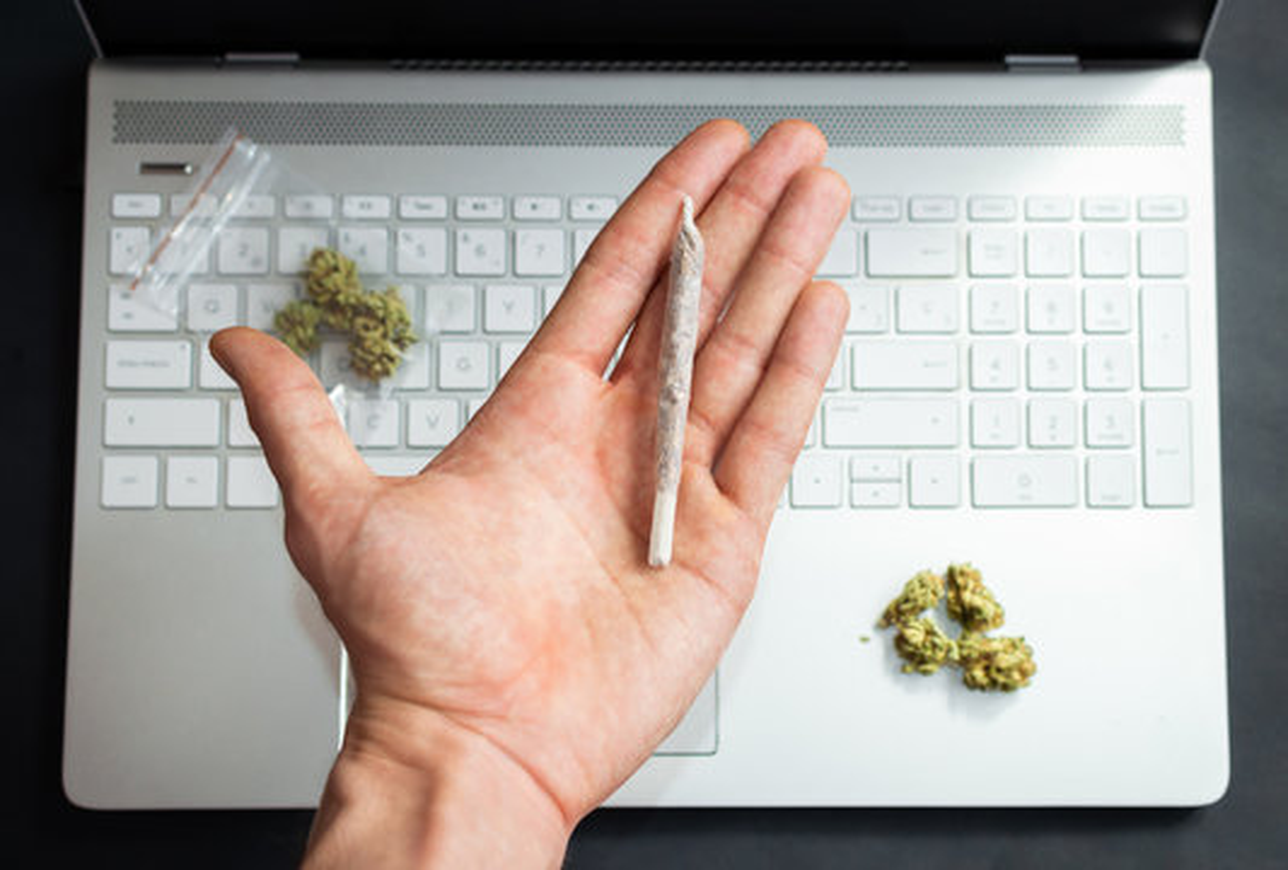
For the rolled marijuana joint near 677,380, the width is 0.9 centimeters.
Of the pair the speaker grille near 644,122 and the rolled marijuana joint near 677,380, the one farther out is the speaker grille.
Lengthwise, the keyboard key near 890,424 comes in at around 4.1 centimeters.
From the image, the width of the clear plastic bag near 235,252 is estimated at 6.3 centimeters.
Measured along its longest side, the speaker grille near 644,122 is about 34.4 centimeters.
